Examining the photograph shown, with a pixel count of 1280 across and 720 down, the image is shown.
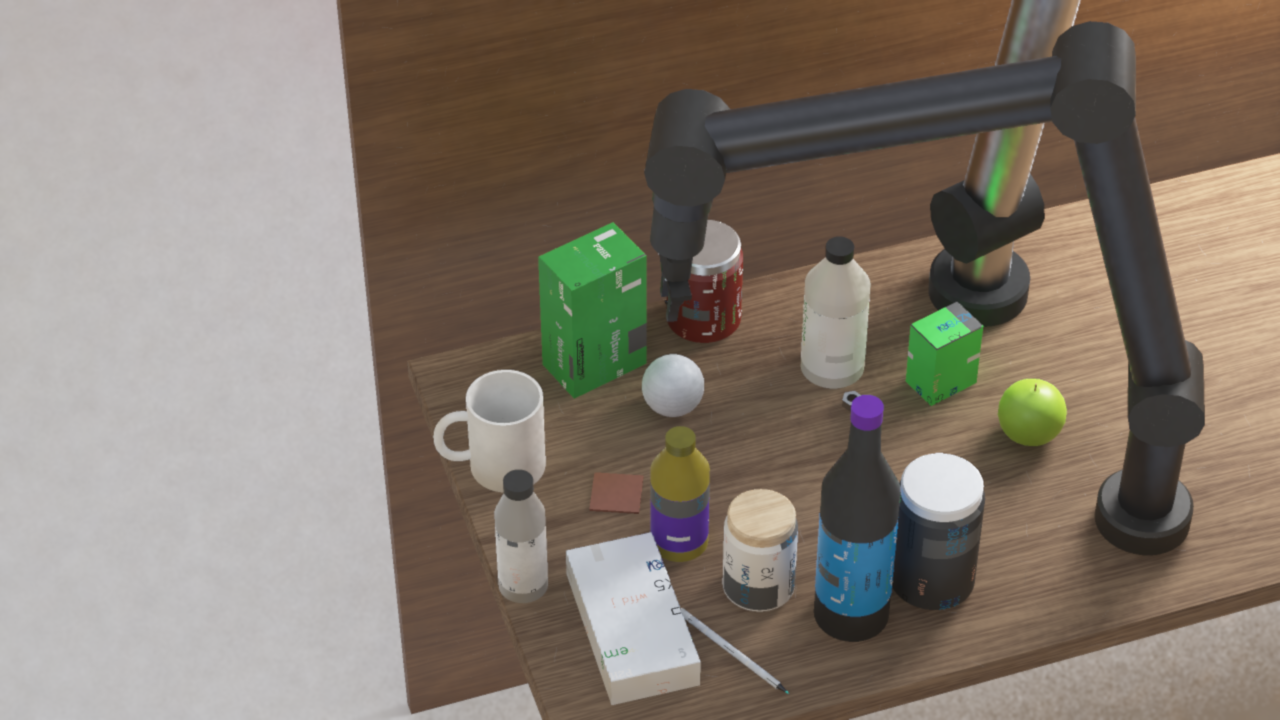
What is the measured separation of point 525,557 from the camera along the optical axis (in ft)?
9.210

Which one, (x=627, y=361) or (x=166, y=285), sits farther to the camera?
(x=166, y=285)

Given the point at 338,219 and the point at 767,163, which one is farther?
the point at 338,219

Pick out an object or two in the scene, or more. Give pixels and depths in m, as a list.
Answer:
- tile [616, 493]: 2.957 m
- jar [760, 550]: 2.779 m

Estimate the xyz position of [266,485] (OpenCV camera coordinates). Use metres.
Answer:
(-0.533, 0.179, 4.035)

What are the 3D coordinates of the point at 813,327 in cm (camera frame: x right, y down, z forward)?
(18.5, -3.5, 301.5)

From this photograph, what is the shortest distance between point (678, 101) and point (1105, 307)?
73.7cm

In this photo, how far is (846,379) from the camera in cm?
306.1

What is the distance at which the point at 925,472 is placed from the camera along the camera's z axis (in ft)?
9.117

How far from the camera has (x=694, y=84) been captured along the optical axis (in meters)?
3.136

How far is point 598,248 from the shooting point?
298.5cm

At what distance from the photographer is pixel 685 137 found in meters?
2.588

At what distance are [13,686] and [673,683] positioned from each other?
4.406ft

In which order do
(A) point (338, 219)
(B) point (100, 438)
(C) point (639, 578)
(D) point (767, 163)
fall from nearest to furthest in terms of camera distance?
(D) point (767, 163), (C) point (639, 578), (B) point (100, 438), (A) point (338, 219)

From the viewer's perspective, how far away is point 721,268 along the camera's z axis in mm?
3038

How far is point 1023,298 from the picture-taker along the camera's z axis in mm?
3129

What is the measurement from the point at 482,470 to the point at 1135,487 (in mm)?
672

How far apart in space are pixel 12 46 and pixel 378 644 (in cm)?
145.5
